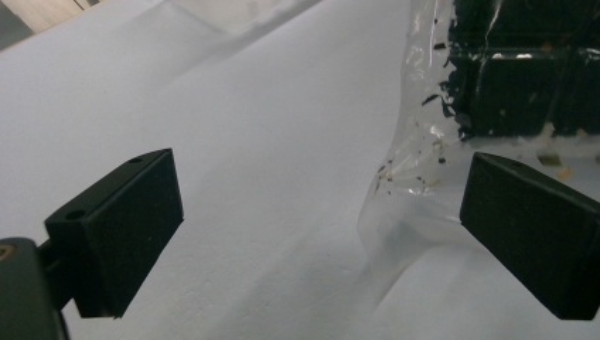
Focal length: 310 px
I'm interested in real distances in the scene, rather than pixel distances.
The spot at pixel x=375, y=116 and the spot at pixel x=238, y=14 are 17.4 centimetres apart.
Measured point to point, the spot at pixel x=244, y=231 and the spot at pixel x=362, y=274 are 6.2 centimetres apart.
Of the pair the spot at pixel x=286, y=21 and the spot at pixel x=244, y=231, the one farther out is the spot at pixel x=286, y=21.
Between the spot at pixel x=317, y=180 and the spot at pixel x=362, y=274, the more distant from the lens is the spot at pixel x=317, y=180.
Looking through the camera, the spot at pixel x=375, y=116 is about 18.7 centimetres away.
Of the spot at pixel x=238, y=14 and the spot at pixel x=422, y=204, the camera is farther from the spot at pixel x=238, y=14.
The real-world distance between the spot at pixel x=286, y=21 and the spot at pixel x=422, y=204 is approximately 19.3 centimetres.
